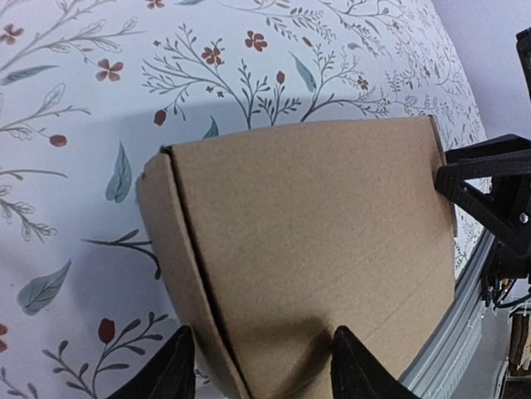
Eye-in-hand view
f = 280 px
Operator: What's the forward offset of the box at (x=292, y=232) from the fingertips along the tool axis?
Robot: 15 mm
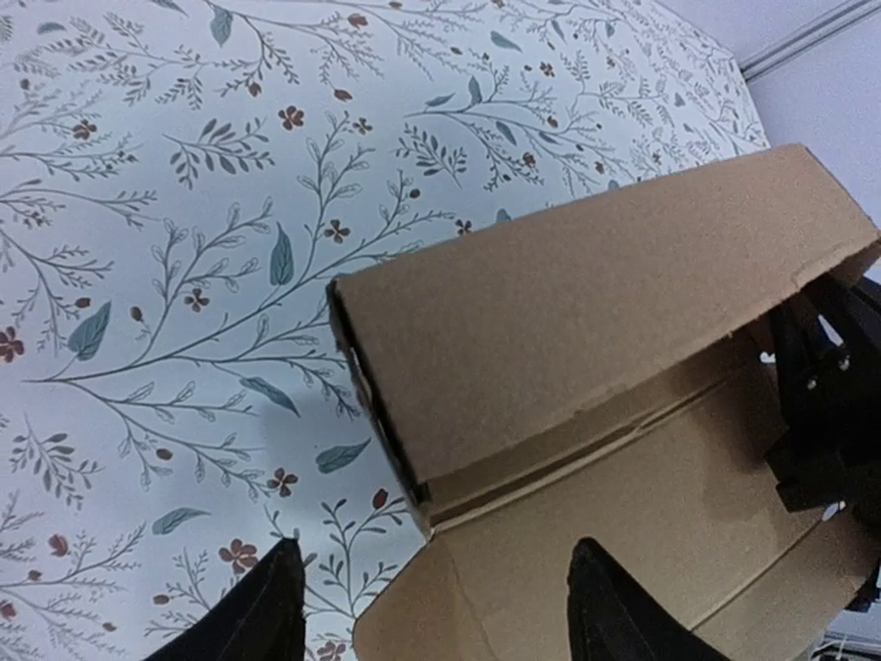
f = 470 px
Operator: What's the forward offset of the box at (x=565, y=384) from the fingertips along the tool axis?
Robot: 14 mm
